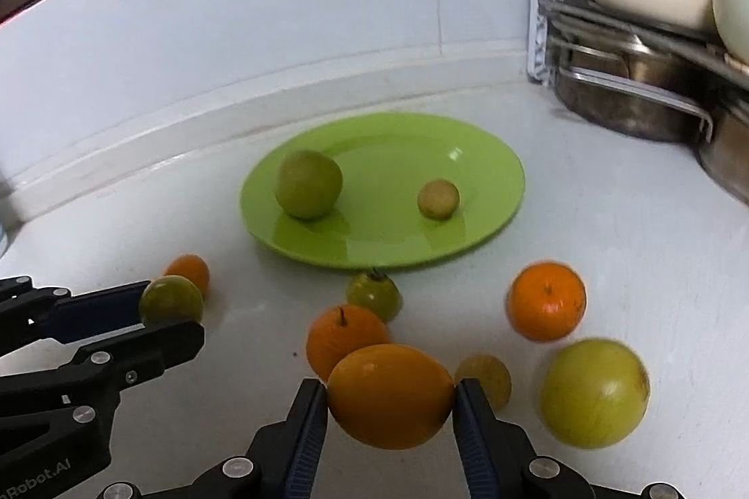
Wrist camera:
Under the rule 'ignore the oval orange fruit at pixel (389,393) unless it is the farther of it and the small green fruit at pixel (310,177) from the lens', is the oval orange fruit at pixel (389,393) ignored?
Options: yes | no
yes

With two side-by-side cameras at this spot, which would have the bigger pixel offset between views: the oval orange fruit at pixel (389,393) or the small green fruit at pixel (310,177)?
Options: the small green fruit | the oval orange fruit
the oval orange fruit

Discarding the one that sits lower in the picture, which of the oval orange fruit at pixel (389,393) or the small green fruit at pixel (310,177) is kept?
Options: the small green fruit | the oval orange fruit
the small green fruit

